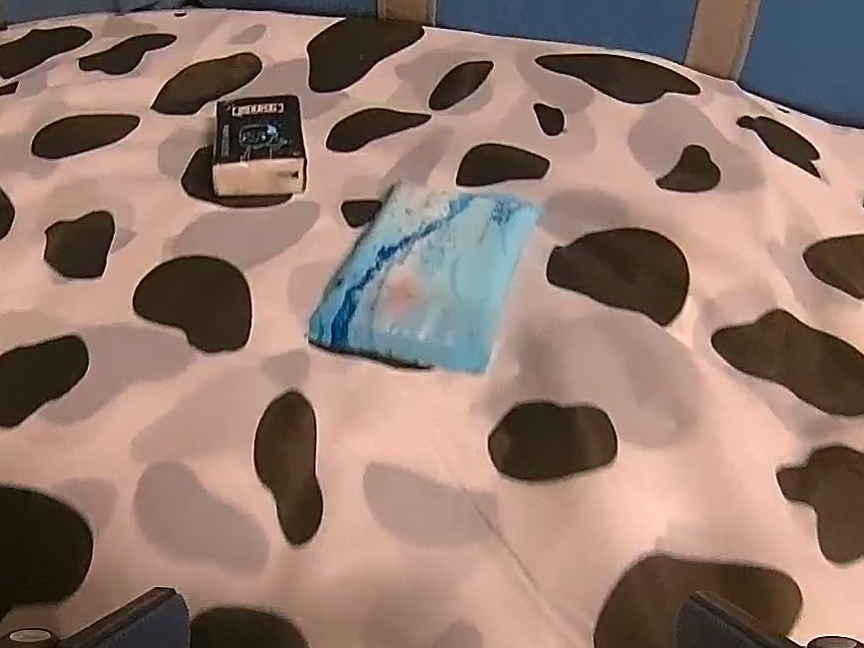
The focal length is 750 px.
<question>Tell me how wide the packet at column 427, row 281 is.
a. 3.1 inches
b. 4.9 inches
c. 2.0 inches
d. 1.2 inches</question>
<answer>a. 3.1 inches</answer>
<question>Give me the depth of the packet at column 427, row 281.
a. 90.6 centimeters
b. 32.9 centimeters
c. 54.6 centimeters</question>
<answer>b. 32.9 centimeters</answer>
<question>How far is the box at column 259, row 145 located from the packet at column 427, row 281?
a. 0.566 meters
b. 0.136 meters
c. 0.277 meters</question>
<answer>b. 0.136 meters</answer>
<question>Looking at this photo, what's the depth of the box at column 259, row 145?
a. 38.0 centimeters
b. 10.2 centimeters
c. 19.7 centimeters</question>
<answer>a. 38.0 centimeters</answer>
